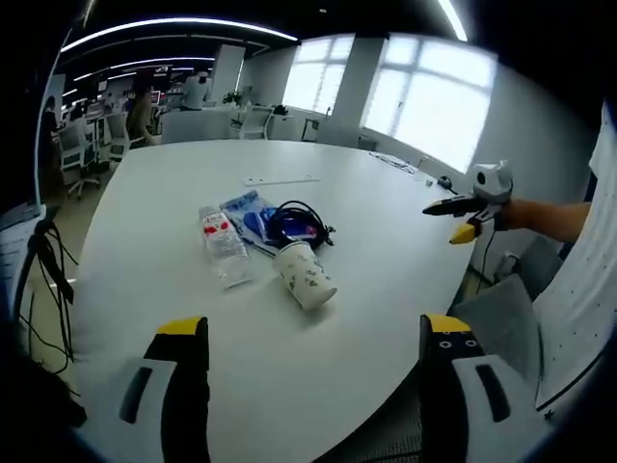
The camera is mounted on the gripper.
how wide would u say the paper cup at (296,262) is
54 mm
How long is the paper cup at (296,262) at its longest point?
93 mm
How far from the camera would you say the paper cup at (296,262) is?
269 mm
